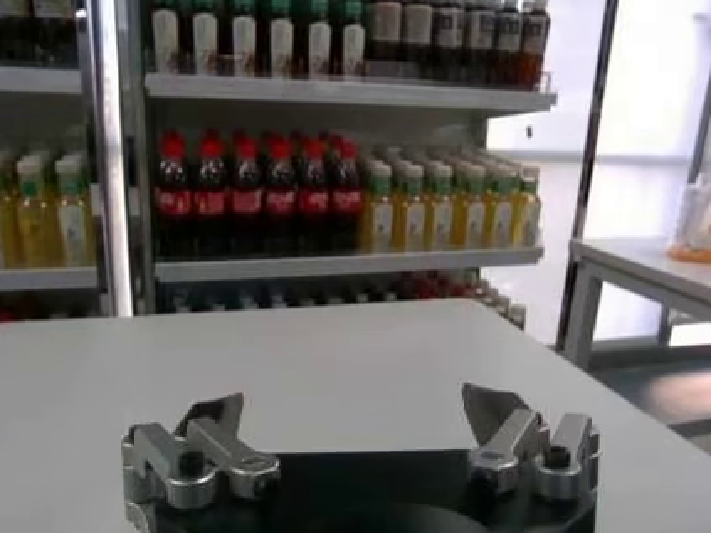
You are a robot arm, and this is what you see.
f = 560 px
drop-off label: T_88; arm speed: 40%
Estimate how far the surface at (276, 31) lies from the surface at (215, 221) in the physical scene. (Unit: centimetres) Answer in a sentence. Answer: The surface at (215, 221) and the surface at (276, 31) are 38.7 centimeters apart.
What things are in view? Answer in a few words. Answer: Shelves, drink bottles, tables, a gripper
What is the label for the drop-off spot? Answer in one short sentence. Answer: The drop-off label is T_88.
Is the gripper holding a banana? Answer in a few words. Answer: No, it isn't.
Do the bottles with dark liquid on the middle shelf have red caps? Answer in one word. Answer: Yes
